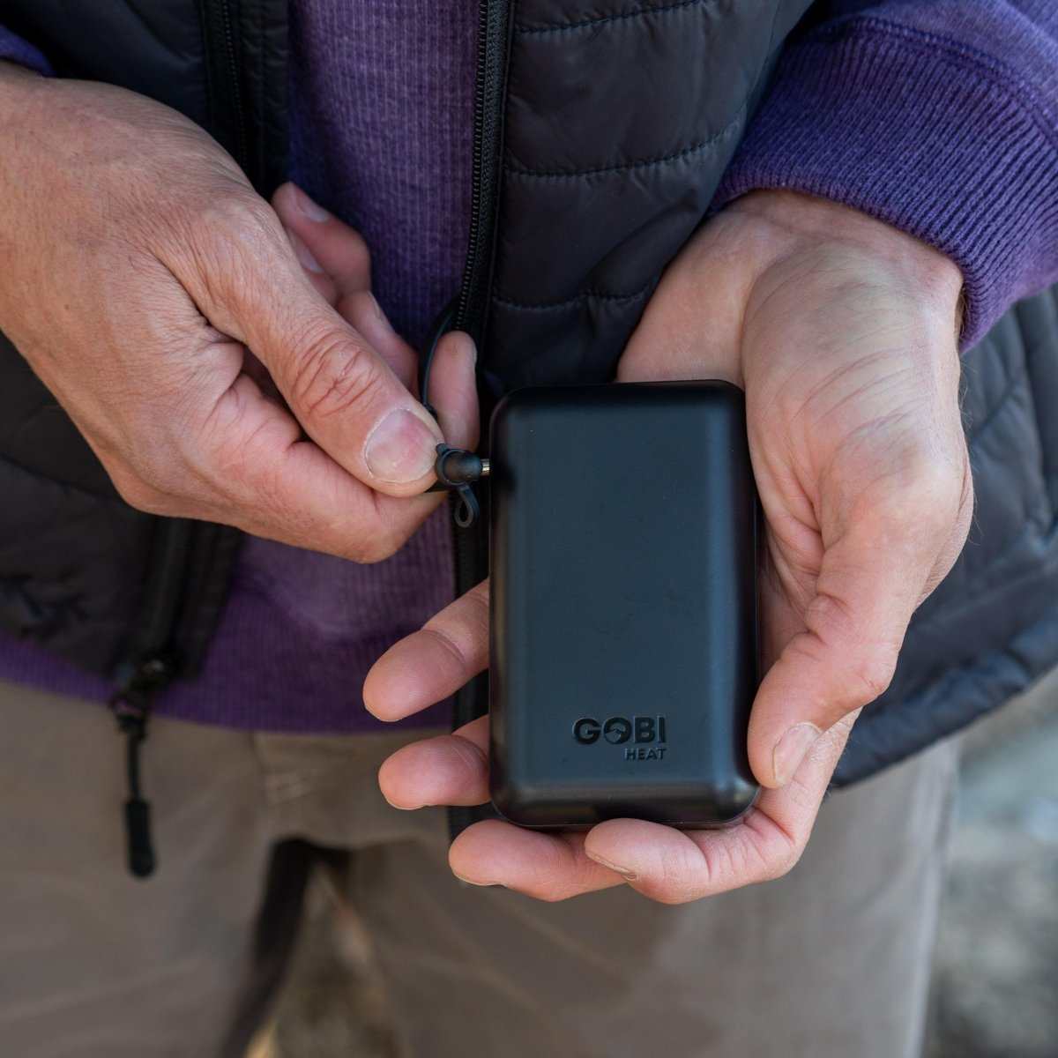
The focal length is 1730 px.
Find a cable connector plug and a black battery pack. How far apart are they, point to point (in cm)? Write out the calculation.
Cable connector plug: pixel (460, 480), depth ~ 39.9 cm
Black battery pack: pixel (623, 604), depth ~ 40.2 cm
Offset across the image ~ 4.7 cm
Depth offset = 40.2 - 39.9 = 0.3 cm
Straight-line distance = sqrt(offset across the image**2 + depth offset**2) = sqrt(4.7**2 + 0.3**2) = 4.7 cm
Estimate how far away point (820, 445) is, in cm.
38.3
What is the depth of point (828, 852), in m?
0.483
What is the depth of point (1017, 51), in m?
0.400
